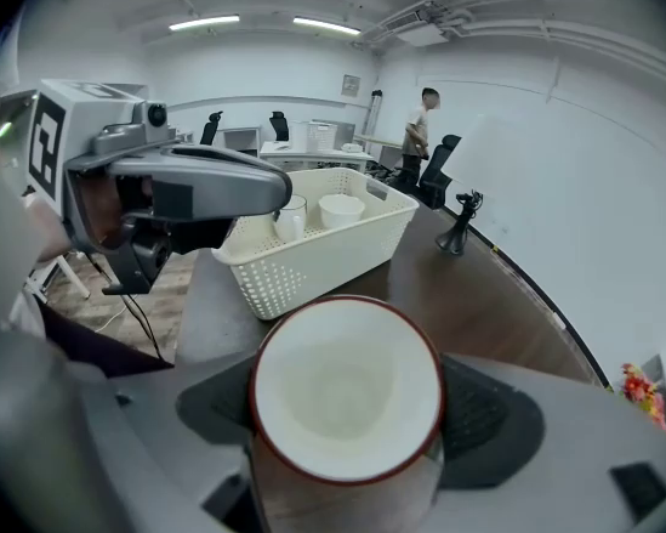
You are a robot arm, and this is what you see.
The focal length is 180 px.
For this photo, is the point at (346, 216) or the point at (188, 271) closer to the camera?
Answer:
the point at (346, 216)
Compute the norm of the vector from the point at (254, 112) to the point at (242, 237). Measure in metres.
Answer:
roughly 5.08 m
What distance is the point at (215, 124) from the camera at (metres)?
Answer:
roughly 1.98 m
Hey, which is nearer the camera, the point at (302, 157) or the point at (254, 112)?
Answer:
the point at (302, 157)
What's the camera depth reading for the point at (426, 198) (metres)?
Answer:
roughly 1.67 m
